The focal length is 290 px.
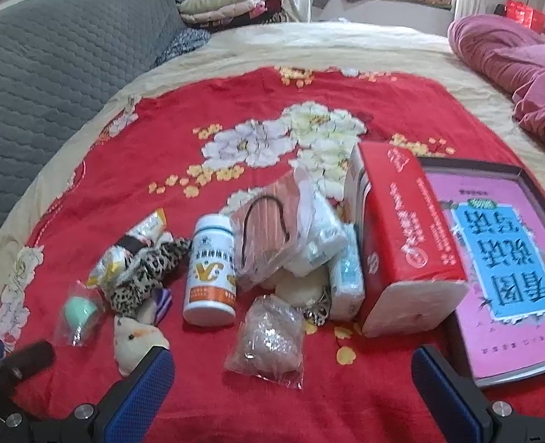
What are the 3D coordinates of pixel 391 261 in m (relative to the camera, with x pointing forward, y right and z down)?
(0.191, 0.084, 0.026)

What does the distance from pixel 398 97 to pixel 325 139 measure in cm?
25.7

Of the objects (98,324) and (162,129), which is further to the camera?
(162,129)

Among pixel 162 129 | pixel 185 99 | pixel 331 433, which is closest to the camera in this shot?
pixel 331 433

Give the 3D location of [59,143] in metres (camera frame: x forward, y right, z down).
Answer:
(0.689, -0.648, -0.263)

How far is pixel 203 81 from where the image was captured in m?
0.684

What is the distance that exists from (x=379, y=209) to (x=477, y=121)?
487 millimetres

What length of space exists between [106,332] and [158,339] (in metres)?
0.083

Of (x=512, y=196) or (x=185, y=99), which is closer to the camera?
(x=512, y=196)

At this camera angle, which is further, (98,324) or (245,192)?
(245,192)

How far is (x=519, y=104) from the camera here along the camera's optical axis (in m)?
0.500

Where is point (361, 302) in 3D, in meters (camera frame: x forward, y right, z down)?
(0.217, 0.071, 0.063)

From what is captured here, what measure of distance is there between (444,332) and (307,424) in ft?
0.491

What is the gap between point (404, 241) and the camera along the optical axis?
0.200 meters

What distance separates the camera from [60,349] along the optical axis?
0.797ft

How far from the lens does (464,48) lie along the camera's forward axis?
0.766 meters

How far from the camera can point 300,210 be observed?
0.234 meters

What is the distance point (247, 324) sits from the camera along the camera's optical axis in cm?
21.4

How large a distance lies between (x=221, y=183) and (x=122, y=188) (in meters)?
0.181

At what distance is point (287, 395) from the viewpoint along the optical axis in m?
0.192

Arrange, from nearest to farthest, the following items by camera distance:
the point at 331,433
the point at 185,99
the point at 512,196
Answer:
the point at 331,433 < the point at 512,196 < the point at 185,99

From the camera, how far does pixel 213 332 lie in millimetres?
250

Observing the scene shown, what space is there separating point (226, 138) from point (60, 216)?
0.340 metres
